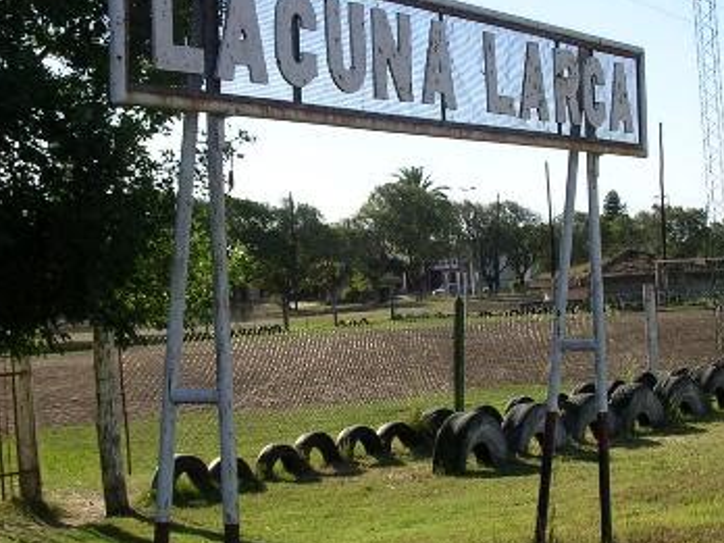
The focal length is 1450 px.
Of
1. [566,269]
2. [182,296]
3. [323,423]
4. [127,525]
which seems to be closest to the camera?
[182,296]

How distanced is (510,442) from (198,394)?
9.88m

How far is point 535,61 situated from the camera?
976 centimetres

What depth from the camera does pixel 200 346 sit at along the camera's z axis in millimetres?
42786

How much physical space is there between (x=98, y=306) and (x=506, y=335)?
32.4 meters

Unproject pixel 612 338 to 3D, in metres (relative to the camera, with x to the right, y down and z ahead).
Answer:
(7.26, 1.92, 41.90)

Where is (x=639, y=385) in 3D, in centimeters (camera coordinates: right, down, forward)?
(364, 150, 1900)

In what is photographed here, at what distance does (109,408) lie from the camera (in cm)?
1461

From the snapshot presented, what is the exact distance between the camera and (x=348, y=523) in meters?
12.3

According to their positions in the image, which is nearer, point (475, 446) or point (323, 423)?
point (475, 446)

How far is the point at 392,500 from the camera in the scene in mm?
13698

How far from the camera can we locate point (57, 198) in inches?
417

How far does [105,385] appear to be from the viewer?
14619 mm

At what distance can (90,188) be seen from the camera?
1062cm

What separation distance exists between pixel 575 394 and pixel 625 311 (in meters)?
43.0

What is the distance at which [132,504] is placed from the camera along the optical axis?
14.9 m

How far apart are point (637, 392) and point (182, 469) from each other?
6.75m

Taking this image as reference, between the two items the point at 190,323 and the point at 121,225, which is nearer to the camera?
the point at 121,225

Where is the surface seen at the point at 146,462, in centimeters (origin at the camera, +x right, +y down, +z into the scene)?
(-276, 245, 1861)

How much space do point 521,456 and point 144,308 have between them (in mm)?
5180

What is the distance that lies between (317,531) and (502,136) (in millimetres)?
4190

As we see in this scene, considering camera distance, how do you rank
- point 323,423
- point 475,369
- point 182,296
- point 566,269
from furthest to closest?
point 475,369 > point 323,423 > point 566,269 > point 182,296
